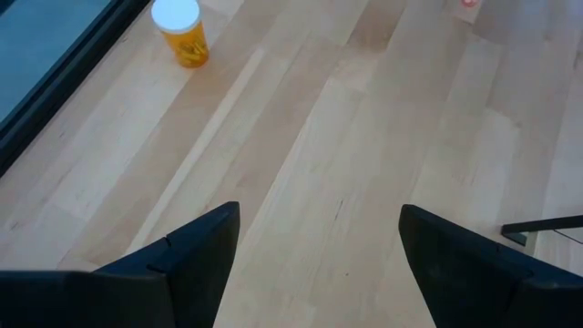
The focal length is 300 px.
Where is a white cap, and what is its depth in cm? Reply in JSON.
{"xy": [168, 16], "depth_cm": 28.3}
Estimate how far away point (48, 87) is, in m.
0.308
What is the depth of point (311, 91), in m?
0.346
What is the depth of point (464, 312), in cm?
7.2
